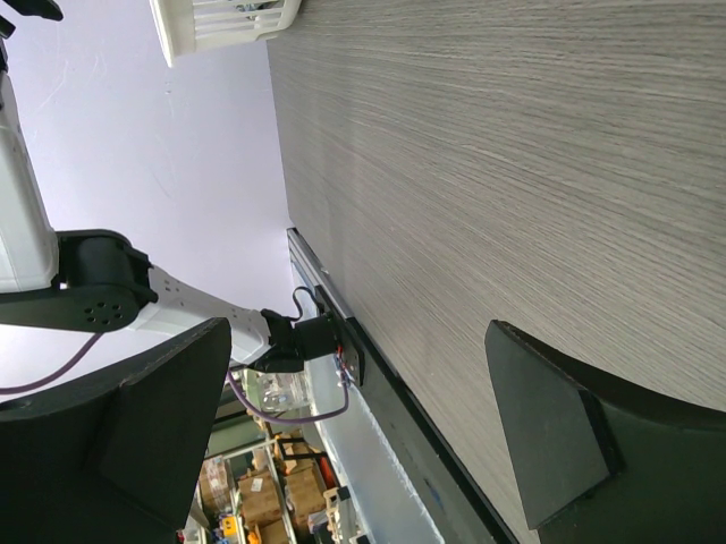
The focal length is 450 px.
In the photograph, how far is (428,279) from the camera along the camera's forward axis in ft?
1.251

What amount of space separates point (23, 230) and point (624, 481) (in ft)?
1.399

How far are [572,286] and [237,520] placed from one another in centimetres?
364.2

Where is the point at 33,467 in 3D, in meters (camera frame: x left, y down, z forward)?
(0.046, 0.027, 0.061)

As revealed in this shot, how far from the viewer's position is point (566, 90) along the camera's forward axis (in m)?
0.205

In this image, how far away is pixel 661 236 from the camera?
178 millimetres

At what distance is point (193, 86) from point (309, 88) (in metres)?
0.279

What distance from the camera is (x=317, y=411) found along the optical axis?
3.679 ft

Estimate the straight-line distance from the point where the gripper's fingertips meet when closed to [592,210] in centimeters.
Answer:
13.3

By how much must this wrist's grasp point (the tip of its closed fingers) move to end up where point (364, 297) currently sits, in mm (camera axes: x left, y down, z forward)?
(-3, 14, 405)

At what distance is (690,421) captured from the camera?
0.062 meters

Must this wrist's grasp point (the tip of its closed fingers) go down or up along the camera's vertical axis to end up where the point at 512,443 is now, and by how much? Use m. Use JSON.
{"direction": "down", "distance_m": 0.030}

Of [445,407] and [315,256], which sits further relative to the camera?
[315,256]

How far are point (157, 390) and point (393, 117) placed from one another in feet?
1.066

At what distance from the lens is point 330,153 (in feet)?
1.794

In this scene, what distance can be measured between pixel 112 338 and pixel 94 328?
1.522ft

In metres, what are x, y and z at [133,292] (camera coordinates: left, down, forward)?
(0.226, 0.021, 0.432)

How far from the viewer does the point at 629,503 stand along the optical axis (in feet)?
0.227

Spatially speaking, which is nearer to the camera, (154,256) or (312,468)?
(154,256)

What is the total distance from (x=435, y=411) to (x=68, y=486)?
0.400 metres

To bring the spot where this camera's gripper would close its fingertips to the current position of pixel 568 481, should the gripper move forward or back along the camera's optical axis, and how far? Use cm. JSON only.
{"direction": "back", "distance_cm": 6.0}

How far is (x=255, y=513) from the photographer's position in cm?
323.4

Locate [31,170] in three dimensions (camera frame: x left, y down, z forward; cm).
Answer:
(26.3, -8.0, 34.7)

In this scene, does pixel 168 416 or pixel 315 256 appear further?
pixel 315 256

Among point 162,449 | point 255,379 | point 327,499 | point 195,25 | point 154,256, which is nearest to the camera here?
point 162,449

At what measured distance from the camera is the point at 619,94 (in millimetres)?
181

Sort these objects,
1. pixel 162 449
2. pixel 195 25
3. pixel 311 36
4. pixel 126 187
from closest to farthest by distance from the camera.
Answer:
pixel 162 449, pixel 195 25, pixel 311 36, pixel 126 187
